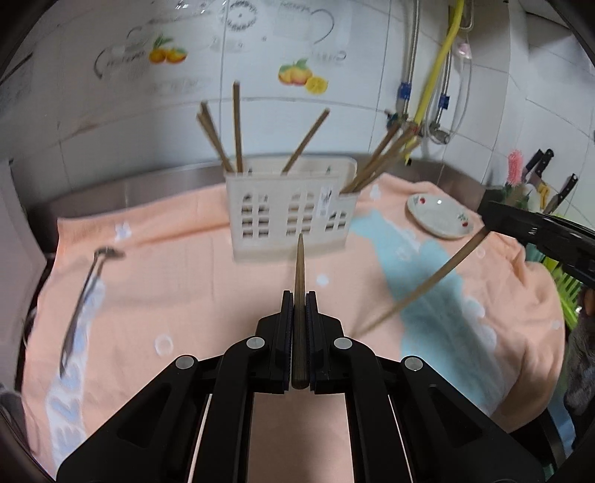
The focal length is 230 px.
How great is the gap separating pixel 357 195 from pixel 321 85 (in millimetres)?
234

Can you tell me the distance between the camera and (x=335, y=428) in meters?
0.167

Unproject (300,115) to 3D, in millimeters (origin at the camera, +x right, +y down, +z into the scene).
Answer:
(2, -235, 389)

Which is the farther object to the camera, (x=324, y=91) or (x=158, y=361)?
(x=324, y=91)

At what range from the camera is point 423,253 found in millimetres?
404

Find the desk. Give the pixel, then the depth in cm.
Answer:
(156,185), 33.5 cm

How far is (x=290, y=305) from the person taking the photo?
0.109 metres

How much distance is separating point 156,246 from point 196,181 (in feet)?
0.441

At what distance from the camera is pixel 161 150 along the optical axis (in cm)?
32.6

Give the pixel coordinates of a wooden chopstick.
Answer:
[299, 268]

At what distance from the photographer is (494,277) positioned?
13.62 inches

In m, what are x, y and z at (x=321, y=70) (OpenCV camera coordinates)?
(0.041, -0.317, 0.341)

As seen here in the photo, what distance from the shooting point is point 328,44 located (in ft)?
1.009

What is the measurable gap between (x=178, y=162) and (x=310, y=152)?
0.260 metres

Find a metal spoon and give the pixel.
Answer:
(84, 297)

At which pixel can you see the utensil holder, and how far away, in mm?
[292, 212], 306 mm

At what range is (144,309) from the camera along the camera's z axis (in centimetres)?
24.1

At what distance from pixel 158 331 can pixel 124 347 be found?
0.054 meters

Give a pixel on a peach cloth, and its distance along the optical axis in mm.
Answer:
(185, 290), 283 mm

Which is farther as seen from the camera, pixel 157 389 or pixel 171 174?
pixel 171 174

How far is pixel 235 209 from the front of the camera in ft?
0.938

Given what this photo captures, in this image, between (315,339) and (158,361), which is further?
(158,361)
